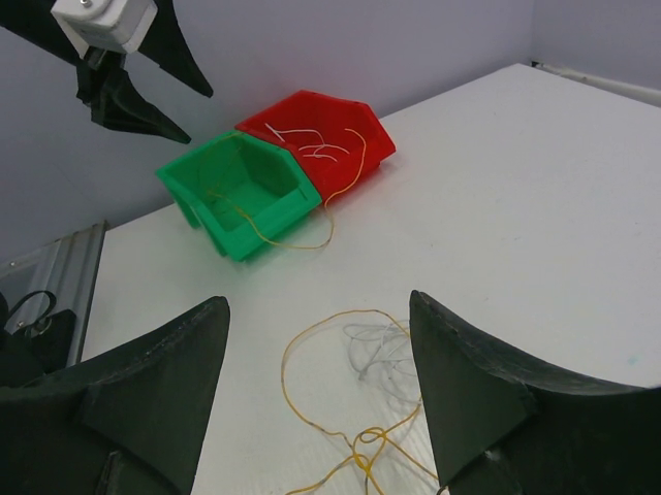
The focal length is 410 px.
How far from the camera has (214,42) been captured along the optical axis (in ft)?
1.705

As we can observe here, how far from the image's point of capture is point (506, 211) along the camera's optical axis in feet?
1.334

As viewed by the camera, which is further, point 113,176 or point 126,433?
point 113,176

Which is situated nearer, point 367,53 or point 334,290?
point 334,290

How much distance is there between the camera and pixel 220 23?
1.670 feet

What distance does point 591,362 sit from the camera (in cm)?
27.5

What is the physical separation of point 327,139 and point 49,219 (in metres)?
0.418

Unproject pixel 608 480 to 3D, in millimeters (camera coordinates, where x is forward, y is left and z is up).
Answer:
(48, -33, -27)

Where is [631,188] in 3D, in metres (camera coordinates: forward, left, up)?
(0.386, -0.286, 0.060)

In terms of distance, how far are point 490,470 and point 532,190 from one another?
40.3cm

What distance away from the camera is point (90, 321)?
44.9 cm

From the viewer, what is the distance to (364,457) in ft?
0.875

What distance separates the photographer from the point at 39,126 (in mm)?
511

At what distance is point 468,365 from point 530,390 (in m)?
0.023

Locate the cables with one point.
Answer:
(364, 457)

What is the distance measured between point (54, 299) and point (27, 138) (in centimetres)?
21.0

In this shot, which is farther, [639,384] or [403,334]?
[403,334]

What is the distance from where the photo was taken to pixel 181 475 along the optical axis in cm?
10.2
